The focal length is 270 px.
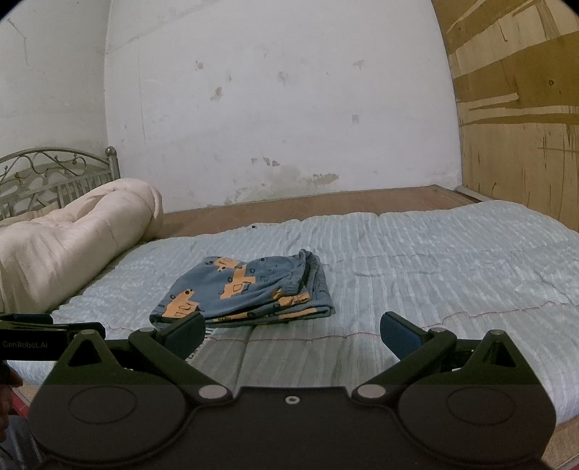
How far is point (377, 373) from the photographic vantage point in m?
0.197

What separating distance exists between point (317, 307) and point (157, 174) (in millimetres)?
1714

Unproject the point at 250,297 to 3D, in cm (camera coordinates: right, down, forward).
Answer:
(-5.3, 5.9, 32.9)

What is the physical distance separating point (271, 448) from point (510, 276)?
417mm

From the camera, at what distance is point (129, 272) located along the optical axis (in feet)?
1.926

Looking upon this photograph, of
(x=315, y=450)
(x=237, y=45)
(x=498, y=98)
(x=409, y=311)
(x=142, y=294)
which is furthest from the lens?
(x=237, y=45)

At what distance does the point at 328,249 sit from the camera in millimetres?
519

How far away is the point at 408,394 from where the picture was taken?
0.051 metres

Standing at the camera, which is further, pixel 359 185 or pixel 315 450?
pixel 359 185

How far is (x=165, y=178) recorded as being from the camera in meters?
1.621

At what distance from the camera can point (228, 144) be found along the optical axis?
1.480 m

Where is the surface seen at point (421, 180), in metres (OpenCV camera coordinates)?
(0.717, -0.385, 1.361)

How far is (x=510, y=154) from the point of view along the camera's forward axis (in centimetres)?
76.7

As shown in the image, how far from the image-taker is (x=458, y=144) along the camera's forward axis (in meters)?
1.237

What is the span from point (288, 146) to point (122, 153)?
124.0 centimetres

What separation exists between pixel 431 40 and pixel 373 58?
1.303 feet

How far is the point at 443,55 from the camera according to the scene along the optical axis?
1062 millimetres

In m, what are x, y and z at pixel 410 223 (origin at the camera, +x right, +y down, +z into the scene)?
(0.267, -0.059, 0.572)

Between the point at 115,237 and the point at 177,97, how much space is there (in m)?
1.206

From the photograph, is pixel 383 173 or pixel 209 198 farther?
pixel 209 198

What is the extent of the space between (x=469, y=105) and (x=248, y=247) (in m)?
1.275

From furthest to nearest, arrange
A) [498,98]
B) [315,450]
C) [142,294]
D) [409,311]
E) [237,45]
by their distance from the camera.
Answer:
[237,45]
[498,98]
[142,294]
[409,311]
[315,450]

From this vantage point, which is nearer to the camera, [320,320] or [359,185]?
[320,320]
